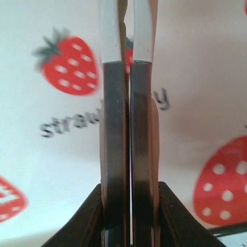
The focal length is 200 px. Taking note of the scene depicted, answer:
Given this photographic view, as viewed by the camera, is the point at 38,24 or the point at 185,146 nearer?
the point at 185,146

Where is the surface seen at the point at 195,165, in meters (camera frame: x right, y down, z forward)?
(0.054, 0.032, 0.150)

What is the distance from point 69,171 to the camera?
0.164 metres

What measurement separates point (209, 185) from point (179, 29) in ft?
0.403

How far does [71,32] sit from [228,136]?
0.153m

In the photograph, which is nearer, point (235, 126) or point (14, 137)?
point (235, 126)

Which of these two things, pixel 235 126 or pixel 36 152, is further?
pixel 36 152

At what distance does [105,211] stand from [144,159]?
0.079ft

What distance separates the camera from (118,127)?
73 millimetres

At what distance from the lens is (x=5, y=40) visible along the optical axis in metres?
0.180

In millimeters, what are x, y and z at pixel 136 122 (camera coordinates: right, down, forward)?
(5, 0, 73)

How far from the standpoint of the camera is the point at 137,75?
74 mm

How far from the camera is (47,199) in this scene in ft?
0.542

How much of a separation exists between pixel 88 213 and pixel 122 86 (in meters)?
0.045

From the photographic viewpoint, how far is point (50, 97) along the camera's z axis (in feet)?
0.559

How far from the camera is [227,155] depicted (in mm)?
147

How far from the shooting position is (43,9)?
17.6 centimetres
